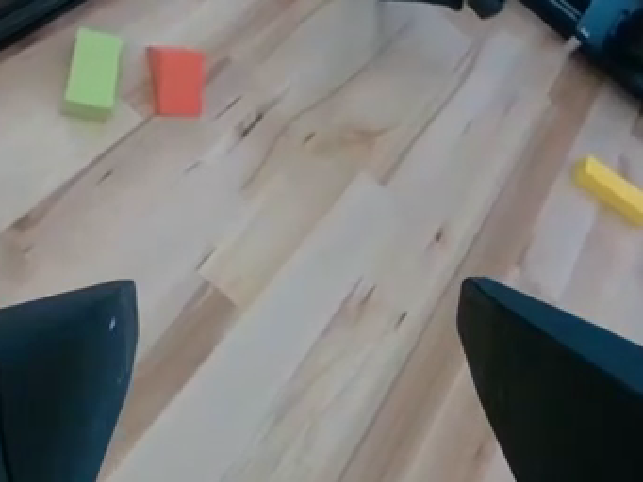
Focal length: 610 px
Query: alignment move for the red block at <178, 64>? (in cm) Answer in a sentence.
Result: I'd say 5.7 cm left and 0.2 cm up.
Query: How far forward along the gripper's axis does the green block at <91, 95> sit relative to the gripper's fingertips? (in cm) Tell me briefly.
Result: 28.6 cm more.
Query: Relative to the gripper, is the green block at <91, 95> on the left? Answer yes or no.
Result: yes
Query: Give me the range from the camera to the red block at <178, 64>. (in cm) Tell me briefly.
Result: 41.6 cm, roughly.
